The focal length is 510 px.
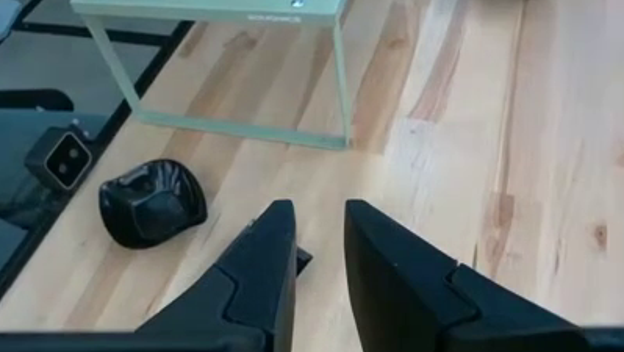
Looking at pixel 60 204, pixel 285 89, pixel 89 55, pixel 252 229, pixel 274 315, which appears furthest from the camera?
pixel 89 55

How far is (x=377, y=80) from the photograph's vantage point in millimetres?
513

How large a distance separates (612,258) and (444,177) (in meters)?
0.131

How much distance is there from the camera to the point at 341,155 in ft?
1.520

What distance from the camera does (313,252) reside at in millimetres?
411

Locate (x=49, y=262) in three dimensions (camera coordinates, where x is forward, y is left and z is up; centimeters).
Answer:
(43.7, 23.1, -7.5)

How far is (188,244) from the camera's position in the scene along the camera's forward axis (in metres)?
0.430

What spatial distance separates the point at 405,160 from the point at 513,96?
123 mm

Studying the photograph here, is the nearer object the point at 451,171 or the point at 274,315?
the point at 274,315

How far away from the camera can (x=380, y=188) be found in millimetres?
438

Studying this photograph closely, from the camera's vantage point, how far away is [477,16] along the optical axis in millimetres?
548

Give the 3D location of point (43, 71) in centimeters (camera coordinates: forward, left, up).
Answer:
(205.1, 113.7, 44.2)

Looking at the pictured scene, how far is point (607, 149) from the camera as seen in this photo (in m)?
0.429

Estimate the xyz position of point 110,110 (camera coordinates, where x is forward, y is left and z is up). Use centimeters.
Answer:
(57.1, 23.4, 7.6)

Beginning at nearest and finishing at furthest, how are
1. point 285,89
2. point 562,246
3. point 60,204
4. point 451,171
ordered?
point 562,246 < point 451,171 < point 60,204 < point 285,89

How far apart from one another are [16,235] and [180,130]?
0.180 m

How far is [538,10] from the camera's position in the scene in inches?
21.26

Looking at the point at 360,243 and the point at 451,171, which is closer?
the point at 360,243

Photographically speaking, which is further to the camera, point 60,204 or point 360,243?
point 60,204

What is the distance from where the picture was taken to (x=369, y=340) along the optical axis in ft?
0.303

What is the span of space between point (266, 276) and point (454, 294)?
0.99 inches

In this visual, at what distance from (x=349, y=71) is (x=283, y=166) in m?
0.135
